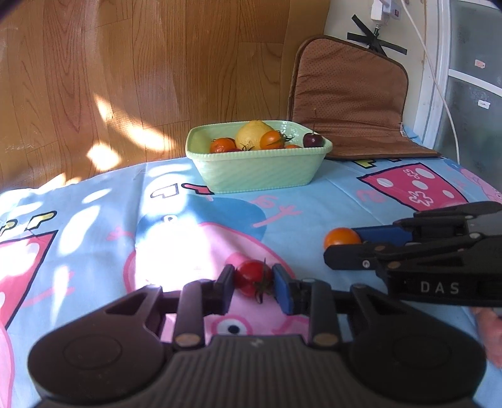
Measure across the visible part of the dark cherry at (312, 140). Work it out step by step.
Actual size ≈ 2.7 cm
Edge pixels: (302, 140), (324, 140)
Apparent size = 324 - 302 = 22 px
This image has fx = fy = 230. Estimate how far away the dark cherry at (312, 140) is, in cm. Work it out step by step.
Distance = focal length * actual size / apparent size = 230 * 2.7 / 22 = 28.2 cm
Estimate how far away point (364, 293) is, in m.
0.086
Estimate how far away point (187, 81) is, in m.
0.337
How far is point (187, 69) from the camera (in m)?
0.321
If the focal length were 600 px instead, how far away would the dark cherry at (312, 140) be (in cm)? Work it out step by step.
Distance = focal length * actual size / apparent size = 600 * 2.7 / 22 = 73.6 cm
